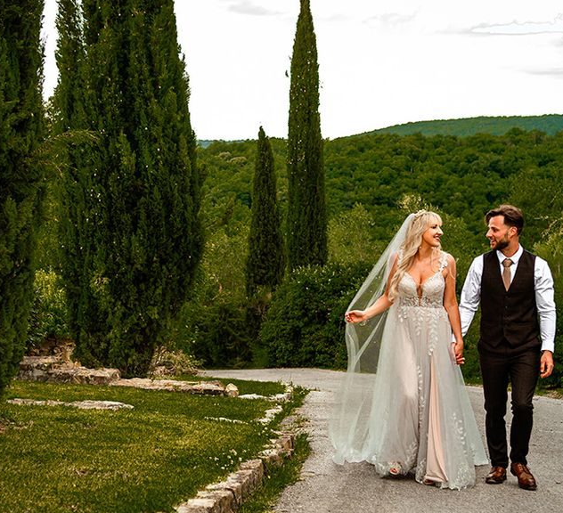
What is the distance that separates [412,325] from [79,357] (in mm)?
9209

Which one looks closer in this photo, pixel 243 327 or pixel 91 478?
pixel 91 478

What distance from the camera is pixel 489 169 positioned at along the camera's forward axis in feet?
178

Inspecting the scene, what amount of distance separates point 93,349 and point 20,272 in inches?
295

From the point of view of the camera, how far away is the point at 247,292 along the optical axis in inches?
1324

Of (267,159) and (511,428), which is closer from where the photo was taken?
(511,428)

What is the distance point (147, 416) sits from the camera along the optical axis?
1016 centimetres

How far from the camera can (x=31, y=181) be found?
8.69m

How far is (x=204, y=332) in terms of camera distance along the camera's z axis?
3215cm

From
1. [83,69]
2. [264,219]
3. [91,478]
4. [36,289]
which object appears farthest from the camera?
[264,219]

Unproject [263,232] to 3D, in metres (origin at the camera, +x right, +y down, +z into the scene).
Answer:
(-0.69, -0.89, 33.49)

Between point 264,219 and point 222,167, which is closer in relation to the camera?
point 264,219

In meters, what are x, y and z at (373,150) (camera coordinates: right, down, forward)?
(5.85, -6.75, 56.42)

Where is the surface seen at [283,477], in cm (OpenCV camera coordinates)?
(2, 204, 811)

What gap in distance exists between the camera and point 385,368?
8.67 meters

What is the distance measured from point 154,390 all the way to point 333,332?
13.5 m

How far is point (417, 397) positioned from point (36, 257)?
161 inches

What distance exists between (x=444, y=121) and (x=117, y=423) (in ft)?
238

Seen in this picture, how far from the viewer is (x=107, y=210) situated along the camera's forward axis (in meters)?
15.9

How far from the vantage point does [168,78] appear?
1616 cm

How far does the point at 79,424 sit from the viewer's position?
898 centimetres

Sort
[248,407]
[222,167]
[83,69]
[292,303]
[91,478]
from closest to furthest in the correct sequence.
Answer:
1. [91,478]
2. [248,407]
3. [83,69]
4. [292,303]
5. [222,167]

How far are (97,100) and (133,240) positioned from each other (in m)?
2.69
